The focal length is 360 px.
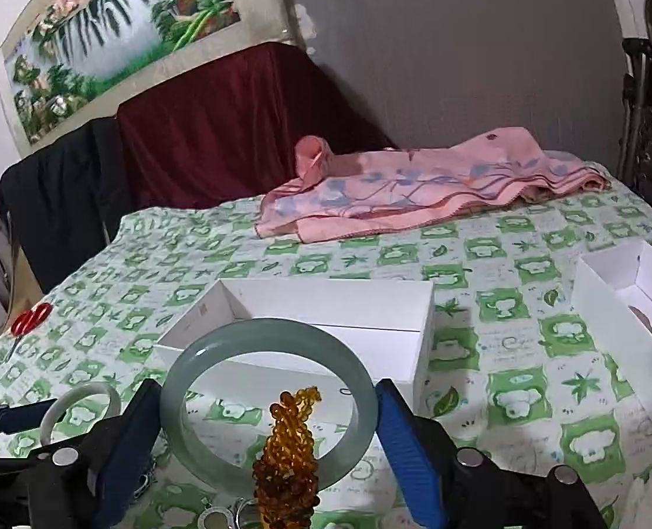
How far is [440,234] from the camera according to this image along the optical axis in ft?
1.29

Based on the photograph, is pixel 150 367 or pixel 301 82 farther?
pixel 301 82

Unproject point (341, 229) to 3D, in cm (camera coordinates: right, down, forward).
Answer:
(1.9, -4.1, 43.0)

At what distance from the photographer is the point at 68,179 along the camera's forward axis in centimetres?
81.4

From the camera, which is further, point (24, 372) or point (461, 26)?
point (461, 26)

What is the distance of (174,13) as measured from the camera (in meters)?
0.67

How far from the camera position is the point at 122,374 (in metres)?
0.28

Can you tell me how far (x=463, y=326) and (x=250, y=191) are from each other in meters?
0.52

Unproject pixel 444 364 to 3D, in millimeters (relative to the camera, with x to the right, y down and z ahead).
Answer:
(82, 66, 229)

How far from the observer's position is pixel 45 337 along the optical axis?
1.227ft

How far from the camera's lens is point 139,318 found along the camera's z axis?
1.202 ft

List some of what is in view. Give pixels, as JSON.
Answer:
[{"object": "green bangle", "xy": [267, 409]}]

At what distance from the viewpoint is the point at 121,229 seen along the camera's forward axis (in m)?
0.74

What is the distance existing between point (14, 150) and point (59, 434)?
145.9 cm

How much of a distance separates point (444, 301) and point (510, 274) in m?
0.08

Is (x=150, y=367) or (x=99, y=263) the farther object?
(x=99, y=263)

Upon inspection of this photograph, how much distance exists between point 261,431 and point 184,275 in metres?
0.29

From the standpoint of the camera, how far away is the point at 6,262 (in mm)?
1808
